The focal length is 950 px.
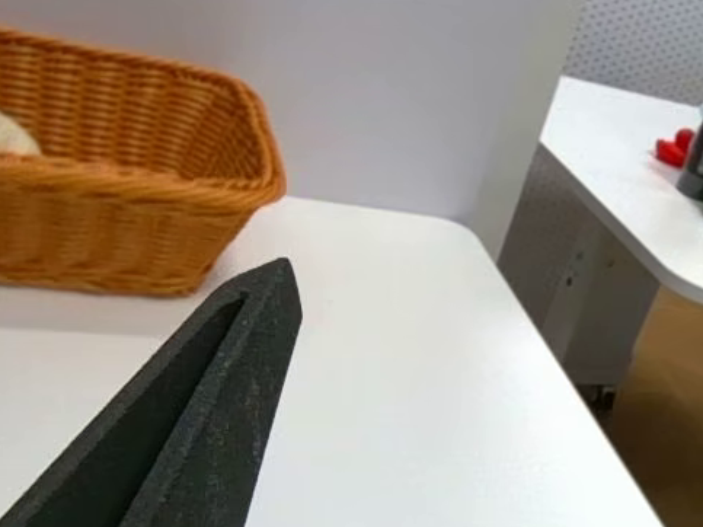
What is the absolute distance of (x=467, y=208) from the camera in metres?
0.787

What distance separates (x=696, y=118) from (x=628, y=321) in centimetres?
65.7

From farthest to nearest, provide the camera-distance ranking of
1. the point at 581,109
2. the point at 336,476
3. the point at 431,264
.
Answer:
the point at 581,109 > the point at 431,264 > the point at 336,476

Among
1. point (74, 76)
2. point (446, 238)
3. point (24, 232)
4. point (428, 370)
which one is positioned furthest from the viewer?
point (446, 238)

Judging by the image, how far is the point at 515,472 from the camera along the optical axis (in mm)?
506

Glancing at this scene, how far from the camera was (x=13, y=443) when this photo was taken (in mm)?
458

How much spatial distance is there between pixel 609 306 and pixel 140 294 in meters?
1.423

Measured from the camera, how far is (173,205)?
52.9 centimetres

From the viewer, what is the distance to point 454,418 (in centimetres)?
54.0

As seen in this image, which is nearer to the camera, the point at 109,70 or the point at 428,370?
the point at 428,370

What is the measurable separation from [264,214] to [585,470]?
0.315 meters

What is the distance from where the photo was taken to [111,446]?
0.298 feet

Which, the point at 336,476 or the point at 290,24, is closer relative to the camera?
the point at 336,476

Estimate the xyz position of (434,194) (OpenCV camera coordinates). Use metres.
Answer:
(0.069, -0.056, 0.775)

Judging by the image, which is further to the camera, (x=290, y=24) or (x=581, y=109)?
(x=581, y=109)

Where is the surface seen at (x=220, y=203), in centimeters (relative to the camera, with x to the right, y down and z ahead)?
(-6.5, -3.1, 52.7)

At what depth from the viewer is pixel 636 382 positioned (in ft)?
7.076

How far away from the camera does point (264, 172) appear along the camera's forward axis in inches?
22.05

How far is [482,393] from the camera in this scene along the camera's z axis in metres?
0.572

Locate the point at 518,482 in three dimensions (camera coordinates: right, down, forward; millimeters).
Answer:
(90, 118, 499)

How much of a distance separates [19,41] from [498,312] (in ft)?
1.132

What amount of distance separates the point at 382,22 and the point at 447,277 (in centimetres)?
18.6

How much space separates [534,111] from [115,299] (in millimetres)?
385
